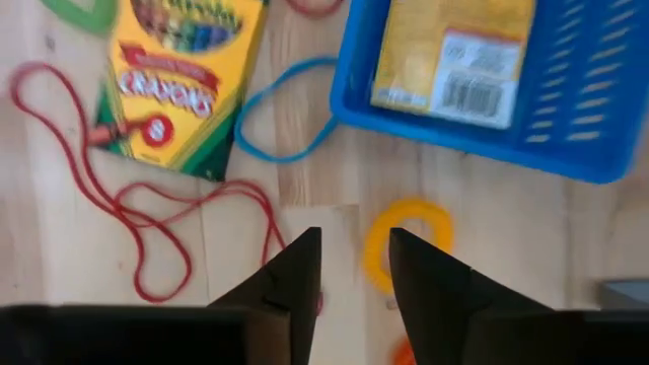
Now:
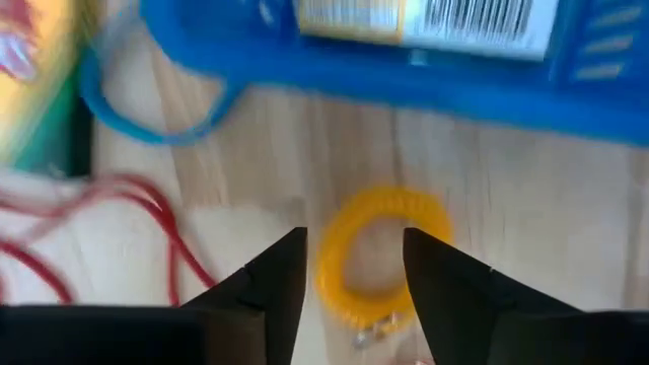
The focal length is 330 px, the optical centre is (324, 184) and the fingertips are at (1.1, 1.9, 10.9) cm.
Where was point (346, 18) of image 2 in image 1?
[398, 99]
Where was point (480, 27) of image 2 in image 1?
[472, 110]
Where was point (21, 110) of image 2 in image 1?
[196, 136]
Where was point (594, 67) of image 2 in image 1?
[535, 136]
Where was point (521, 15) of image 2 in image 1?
[494, 105]
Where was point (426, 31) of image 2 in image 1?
[442, 109]
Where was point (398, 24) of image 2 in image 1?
[427, 104]
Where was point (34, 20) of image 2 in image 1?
[217, 86]
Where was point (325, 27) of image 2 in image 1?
[385, 103]
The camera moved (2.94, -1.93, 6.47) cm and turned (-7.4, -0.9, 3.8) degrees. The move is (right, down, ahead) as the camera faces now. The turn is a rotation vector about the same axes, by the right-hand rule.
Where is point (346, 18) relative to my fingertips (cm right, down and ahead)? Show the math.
Match in image 1: (398, 99)
Lens distortion: small
Without the rotation = (398, 99) rotated by (7.4, 0.9, -3.8) degrees = (399, 46)
Disparity in x = 399 − 346 = 53 px
Pixels from centre = 399 − 324 = 75 px
Depth = (focal length × move right − pixels from centre × move ahead) / disparity = (330 × 2.94 − 75 × 6.47) / 53 = (970.2 − 485.25) / 53 = 484.95 / 53 = 9.2 cm
Right of the camera = (x − centre x) × depth / focal length = (346 − 324) × 9.2 / 330 = 0.6 cm
Down from the camera = (y − centre y) × depth / focal length = (18 − 184) × 9.2 / 330 = -4.6 cm
From the fingertips = (right, down, depth) − fingertips = (0.6, -4.6, 9.2) − (1.1, 1.9, 10.9) = (-0.5, -6.5, -1.7) cm
Between the fingers? no
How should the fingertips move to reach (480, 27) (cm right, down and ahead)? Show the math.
Match in image 1: (472, 110)
Lens distortion: small
Without the rotation = (472, 110) rotated by (7.4, 0.9, -3.8) degrees = (478, 52)
Disparity in y = 52 − 27 = 25 px
Pixels from centre = 52 − 184 = -132 px
Depth = (focal length × move down − pixels from centre × move ahead) / disparity = (330 × (-1.93) − (-132) × 6.47) / 25 = (-636.9 − (-854.04)) / 25 = 217.14 / 25 = 8.7 cm
Right of the camera = (x − centre x) × depth / focal length = (480 − 324) × 8.7 / 330 = 4.1 cm
Down from the camera = (y − centre y) × depth / focal length = (27 − 184) × 8.7 / 330 = -4.1 cm
From the fingertips = (right, down, depth) − fingertips = (4.1, -4.1, 8.7) − (1.1, 1.9, 10.9) = (3.0, -6.0, -2.2) cm
Between the fingers? no
